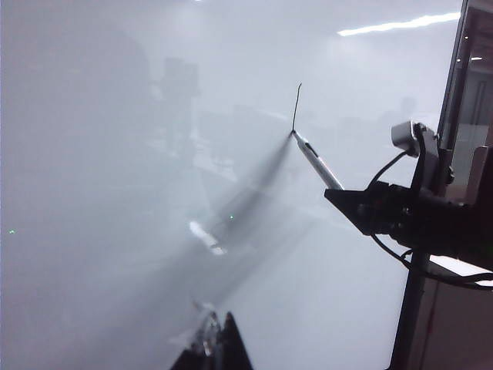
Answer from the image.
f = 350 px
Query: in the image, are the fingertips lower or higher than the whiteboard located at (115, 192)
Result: lower
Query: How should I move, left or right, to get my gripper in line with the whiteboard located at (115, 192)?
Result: left
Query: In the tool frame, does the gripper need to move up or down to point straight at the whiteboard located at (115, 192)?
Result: down
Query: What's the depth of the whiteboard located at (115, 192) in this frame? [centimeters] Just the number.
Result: 35.9
